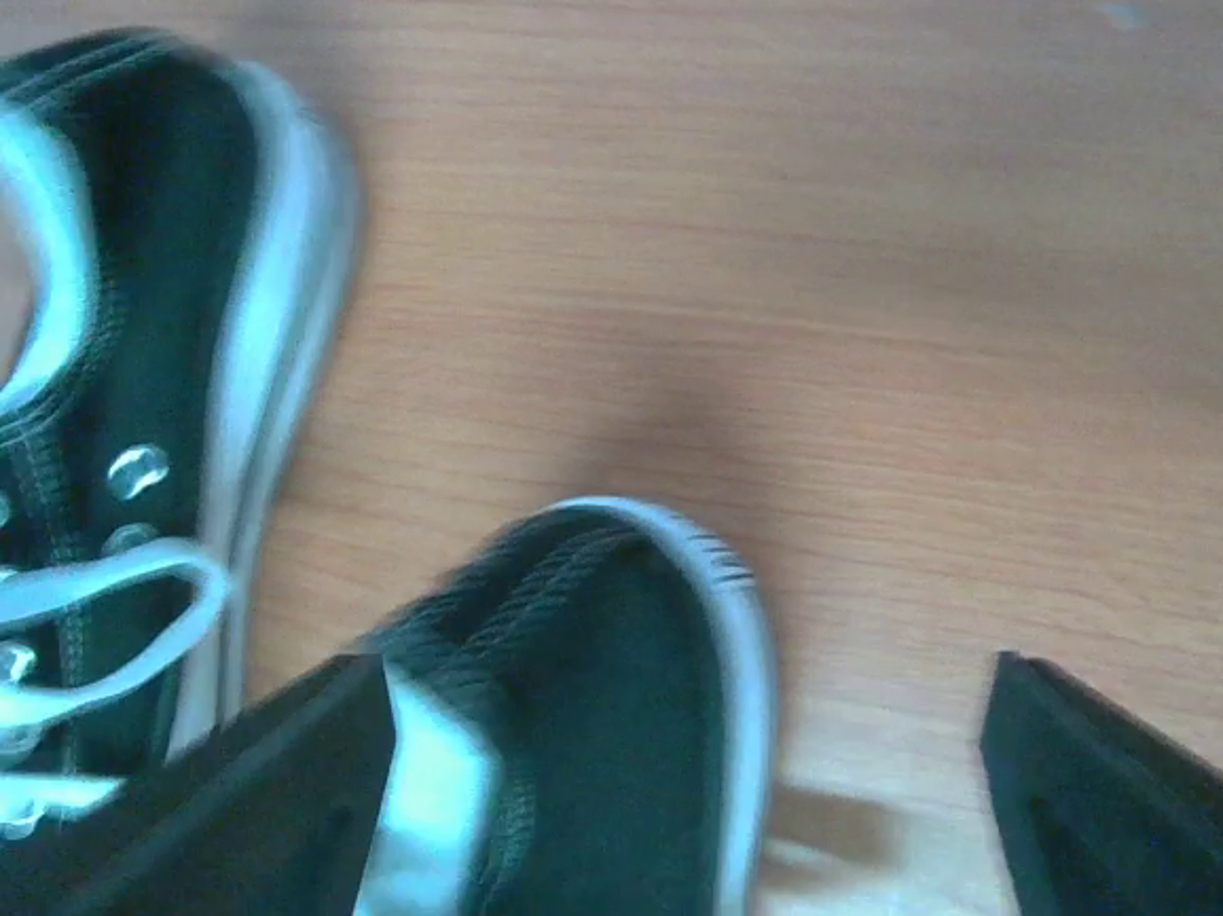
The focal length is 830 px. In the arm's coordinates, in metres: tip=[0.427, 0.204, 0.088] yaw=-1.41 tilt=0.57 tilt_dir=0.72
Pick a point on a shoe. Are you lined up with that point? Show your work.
Shoe: pixel (180, 195)
Spot straight below the gripper: (805, 590)
Offset right in the picture ≈ -0.121 m
Offset up in the picture ≈ 0.078 m
Picture right, in the arm's axes = (cos(yaw), sin(yaw)) = (cos(-1.41), sin(-1.41)) = (0.160, -0.987)
Picture up, in the arm's axes = (-sin(yaw), cos(yaw)) = (0.987, 0.160)
Move = offset right × picture right + offset up × picture up = -0.121 × (0.160, -0.987) + 0.078 × (0.987, 0.160) = (0.058, 0.132) m
Goal = tip + move = (0.427, 0.204) + (0.058, 0.132) = (0.485, 0.336) m
Distance to move = √(0.058² + 0.132²) = 0.144 m
Lined up (within 0.02 m)? 0.144 ≥ 0.02, so no
